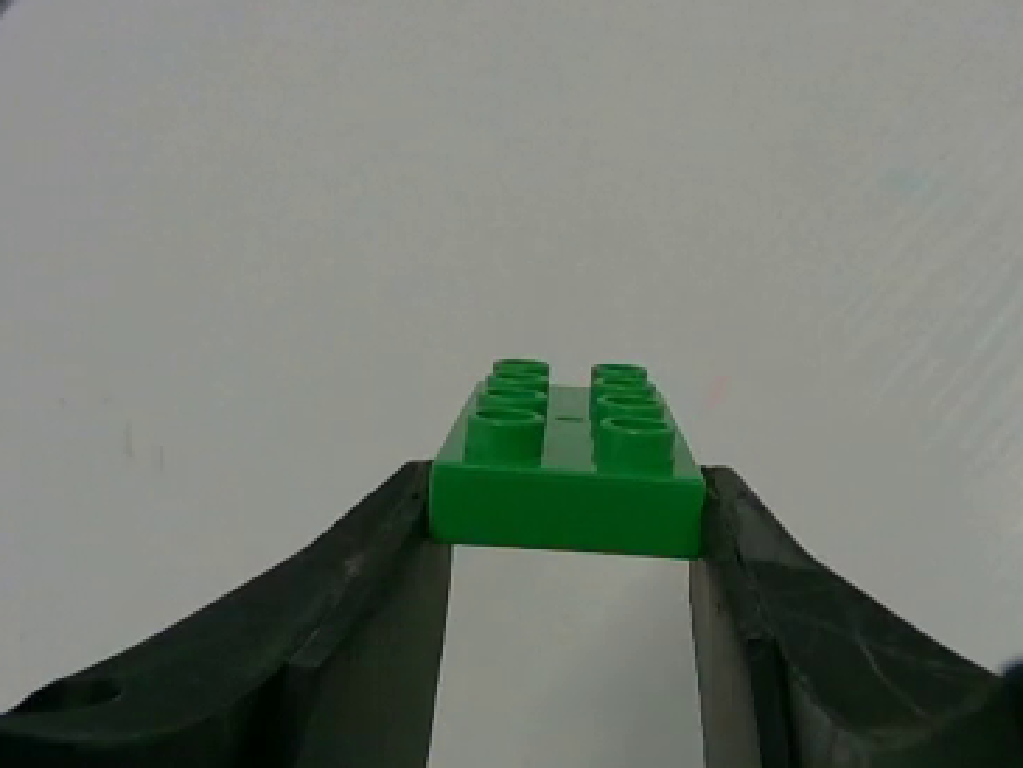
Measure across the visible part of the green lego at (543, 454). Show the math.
Actual size: about 3.1 cm
Edges: (443, 448), (692, 463)
Apparent size = sqrt((692 - 443)^2 + (463 - 448)^2) = 249 px
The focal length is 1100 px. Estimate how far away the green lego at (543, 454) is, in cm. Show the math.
Depth = focal length * actual size / apparent size = 1100 * 3.1 / 249 = 13.7 cm
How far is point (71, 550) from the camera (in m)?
0.36
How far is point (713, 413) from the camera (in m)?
0.28
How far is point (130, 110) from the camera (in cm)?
41.2
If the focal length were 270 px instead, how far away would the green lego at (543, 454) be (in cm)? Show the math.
Depth = focal length * actual size / apparent size = 270 * 3.1 / 249 = 3.4 cm
